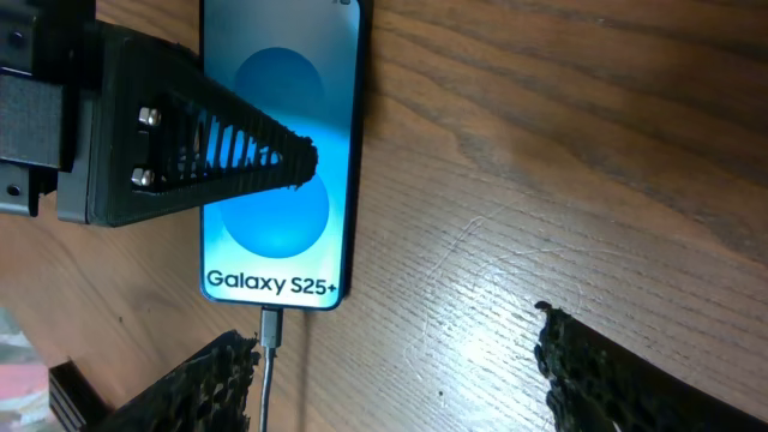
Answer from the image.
Determine the left-right offset of the phone at (283, 47) from the fingertips.
1: left by 4.7 cm
2: right by 4.7 cm
=> 1
Given the gripper's current pointing direction, how far ahead of the fingertips is the phone at (283, 47)?
1: 6.1 cm
2: 13.2 cm
=> 2
I want to point straight at the phone at (283, 47). In my camera view, up or down?
1: down
2: up
=> 2
